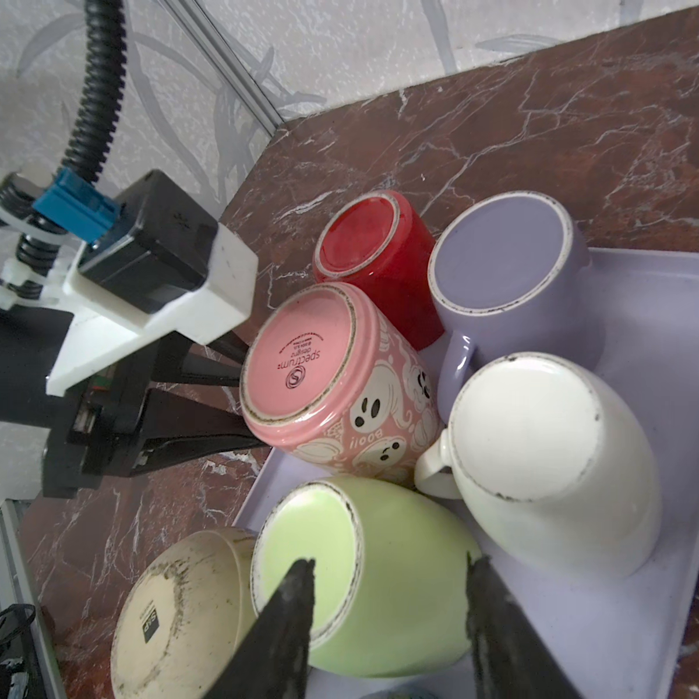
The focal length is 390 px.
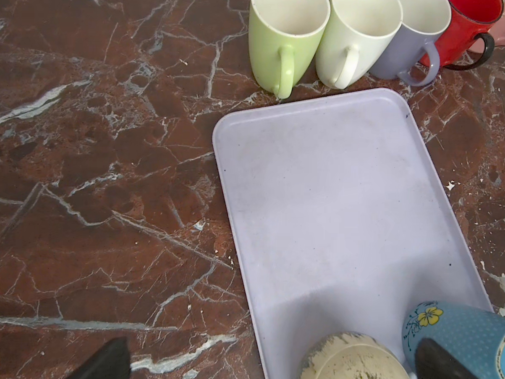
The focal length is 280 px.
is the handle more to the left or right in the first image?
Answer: right
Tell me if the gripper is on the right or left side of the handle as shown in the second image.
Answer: left
